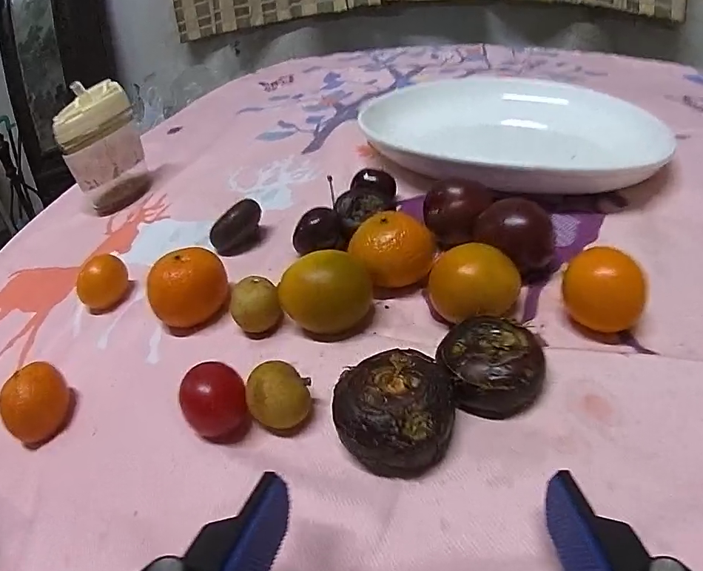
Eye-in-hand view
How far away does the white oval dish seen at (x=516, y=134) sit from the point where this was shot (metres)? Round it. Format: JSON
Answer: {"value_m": 0.37}
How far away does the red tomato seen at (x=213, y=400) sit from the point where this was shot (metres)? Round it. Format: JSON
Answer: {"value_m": 0.16}
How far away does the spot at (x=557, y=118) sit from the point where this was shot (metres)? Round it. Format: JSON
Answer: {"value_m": 0.39}
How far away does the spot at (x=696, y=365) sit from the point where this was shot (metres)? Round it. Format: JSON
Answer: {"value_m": 0.15}
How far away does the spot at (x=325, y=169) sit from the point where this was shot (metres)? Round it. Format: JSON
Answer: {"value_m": 0.36}
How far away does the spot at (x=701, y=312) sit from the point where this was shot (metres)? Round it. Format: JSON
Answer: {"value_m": 0.18}
